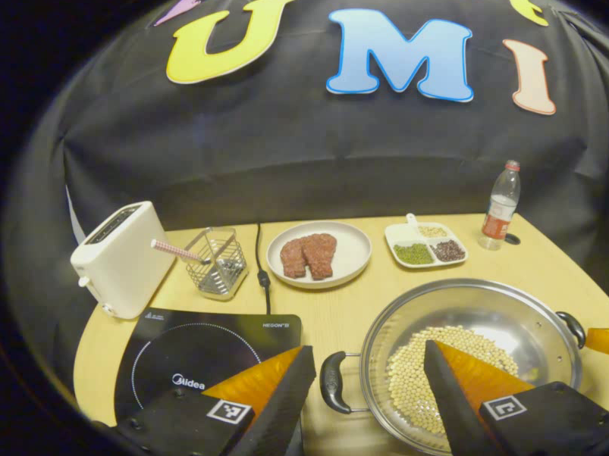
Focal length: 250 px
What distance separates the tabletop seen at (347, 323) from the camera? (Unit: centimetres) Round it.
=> 35 cm.
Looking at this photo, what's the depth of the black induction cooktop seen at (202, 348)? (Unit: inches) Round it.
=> 11 in.
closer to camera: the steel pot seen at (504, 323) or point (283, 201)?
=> The steel pot seen at (504, 323).
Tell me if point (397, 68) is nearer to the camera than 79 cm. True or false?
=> True.
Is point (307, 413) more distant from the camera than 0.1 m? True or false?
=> True.
